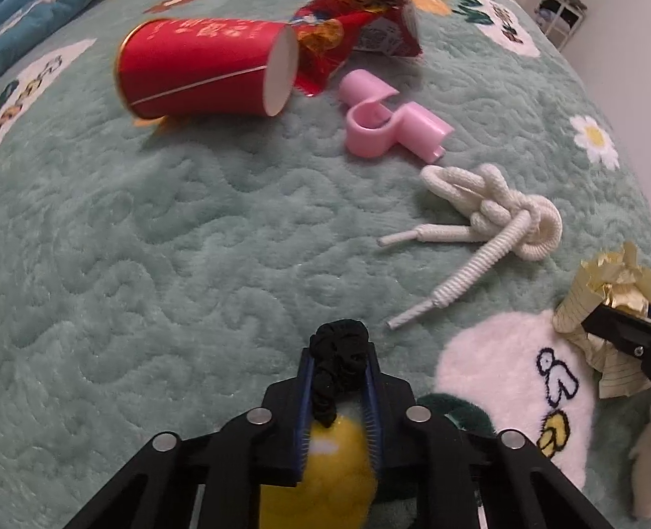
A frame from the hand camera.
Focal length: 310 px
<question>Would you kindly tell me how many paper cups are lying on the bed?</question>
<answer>One paper cup</answer>
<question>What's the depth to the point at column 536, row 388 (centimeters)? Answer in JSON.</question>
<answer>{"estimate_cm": 11.0}</answer>
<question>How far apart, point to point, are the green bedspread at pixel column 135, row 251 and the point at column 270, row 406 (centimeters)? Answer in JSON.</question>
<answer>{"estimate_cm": 9.5}</answer>
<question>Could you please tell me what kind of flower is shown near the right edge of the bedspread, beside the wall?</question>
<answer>A white daisy with a yellow centre</answer>
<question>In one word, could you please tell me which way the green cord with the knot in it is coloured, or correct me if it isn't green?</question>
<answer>White</answer>
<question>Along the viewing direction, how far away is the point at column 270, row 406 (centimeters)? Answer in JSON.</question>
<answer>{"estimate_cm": 8.6}</answer>
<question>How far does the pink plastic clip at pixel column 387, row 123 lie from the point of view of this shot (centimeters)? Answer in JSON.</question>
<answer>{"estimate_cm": 14.3}</answer>
